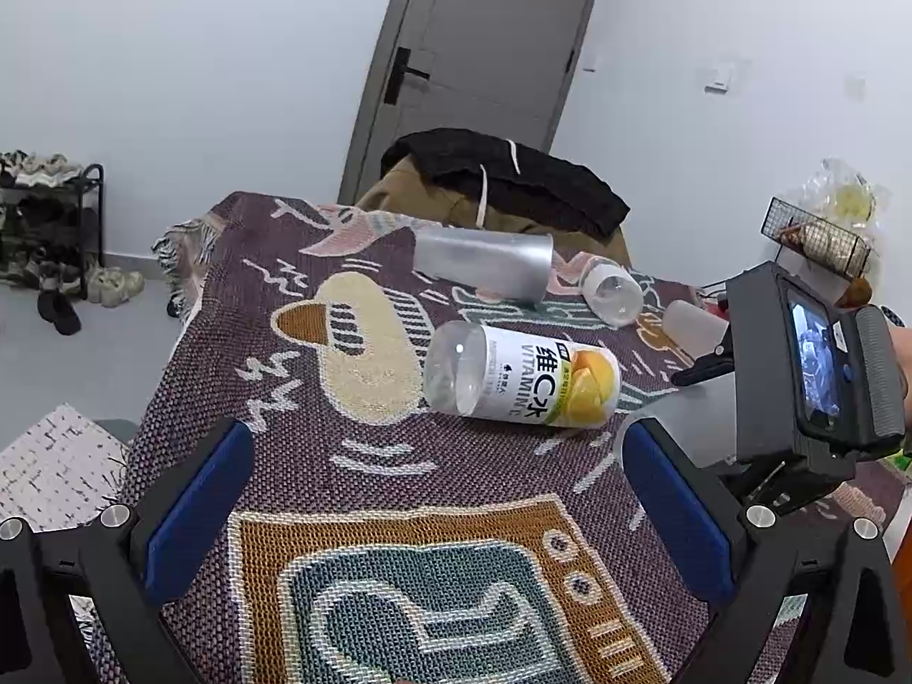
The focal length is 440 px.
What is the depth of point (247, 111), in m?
1.492
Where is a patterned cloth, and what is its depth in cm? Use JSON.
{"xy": [493, 564], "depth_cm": 18.5}
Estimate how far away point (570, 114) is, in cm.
180.6
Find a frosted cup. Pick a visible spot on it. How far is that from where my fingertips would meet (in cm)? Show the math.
Where the fingertips would meet: at (434, 405), depth: about 13.1 cm
Frosted cup: at (501, 263), depth: about 48.6 cm
Forward = object depth - fingertip depth = 48.6 - 13.1 = 35.5 cm
Right of the fingertips: about 7.3 cm
Down from the fingertips: about -6.5 cm
Straight-line distance = sqrt(forward^2 + right^2 + down^2) = sqrt(35.5^2 + 7.3^2 + (-6.5)^2) = 36.8 cm
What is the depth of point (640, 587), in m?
0.181
